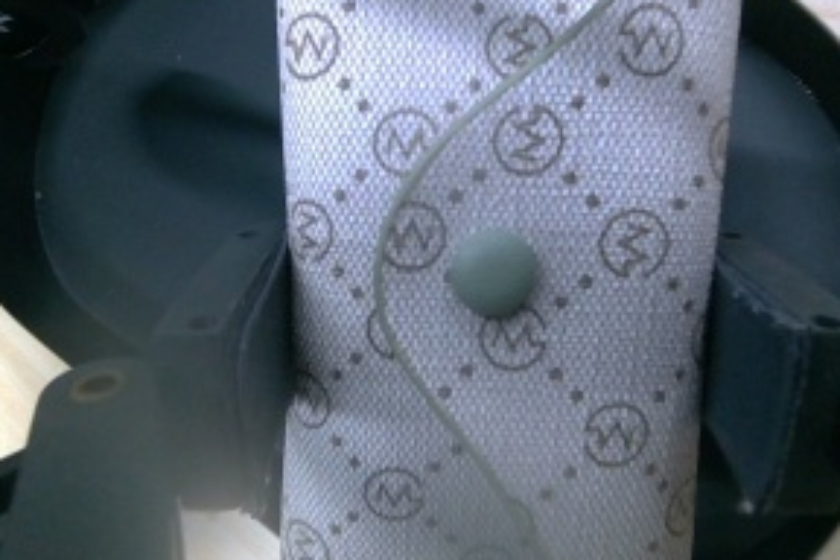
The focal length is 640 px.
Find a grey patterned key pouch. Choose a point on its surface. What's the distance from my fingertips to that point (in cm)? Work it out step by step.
Where the fingertips would meet: at (474, 258), depth ~ 11.2 cm
Grey patterned key pouch: at (508, 234), depth ~ 7.6 cm
Ahead = object depth - fingertip depth = 7.6 - 11.2 = -3.6 cm
Right of the fingertips ~ 0.1 cm
Down from the fingertips ~ -0.5 cm
Distance = sqrt(ahead**2 + right**2 + down**2) = sqrt((-3.6)**2 + 0.1**2 + (-0.5)**2) = 3.6 cm
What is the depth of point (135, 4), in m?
0.24
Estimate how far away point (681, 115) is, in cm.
7.3
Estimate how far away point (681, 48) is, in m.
0.07
